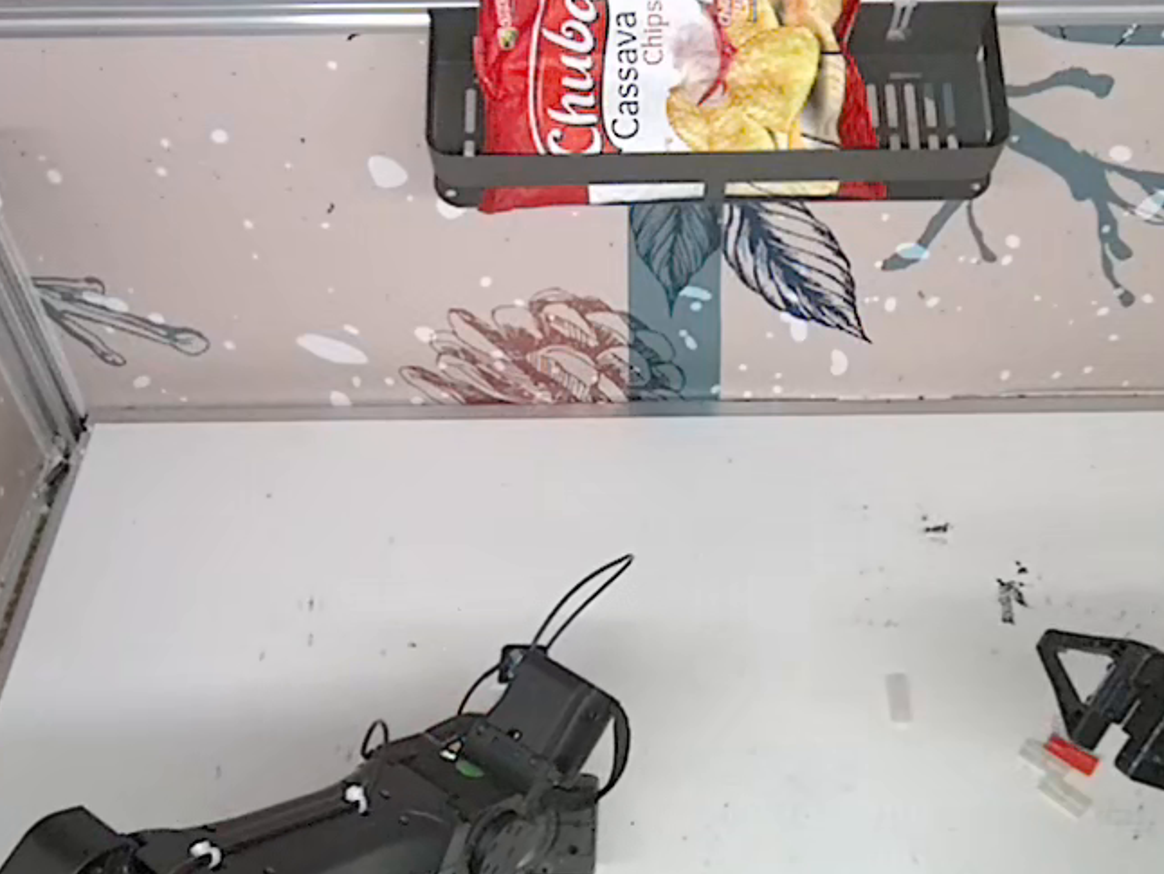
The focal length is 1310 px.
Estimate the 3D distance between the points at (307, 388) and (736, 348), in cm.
41.2
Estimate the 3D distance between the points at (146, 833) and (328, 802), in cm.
10.1
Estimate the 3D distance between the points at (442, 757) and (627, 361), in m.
0.632
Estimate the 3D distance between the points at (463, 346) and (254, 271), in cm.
19.9
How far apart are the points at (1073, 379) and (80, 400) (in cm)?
95.7
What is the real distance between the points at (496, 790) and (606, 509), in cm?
51.4
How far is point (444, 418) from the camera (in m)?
1.254
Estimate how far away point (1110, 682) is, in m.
0.705
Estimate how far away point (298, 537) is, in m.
1.138
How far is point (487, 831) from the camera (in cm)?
66.2
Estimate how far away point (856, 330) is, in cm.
123.1
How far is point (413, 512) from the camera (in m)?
1.162
